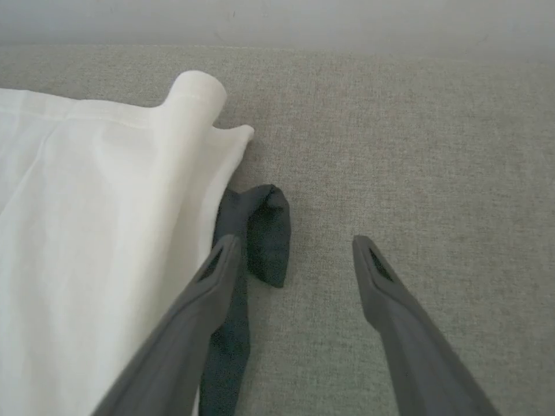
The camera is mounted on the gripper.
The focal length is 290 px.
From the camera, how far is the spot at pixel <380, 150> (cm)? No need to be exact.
17 centimeters
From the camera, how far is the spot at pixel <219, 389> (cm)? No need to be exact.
13 centimeters
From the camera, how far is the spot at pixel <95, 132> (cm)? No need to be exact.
20 centimeters
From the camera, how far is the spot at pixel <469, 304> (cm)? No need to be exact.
14 centimeters
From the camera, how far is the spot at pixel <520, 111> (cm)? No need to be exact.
18 centimeters
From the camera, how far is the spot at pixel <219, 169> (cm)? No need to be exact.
17 centimeters
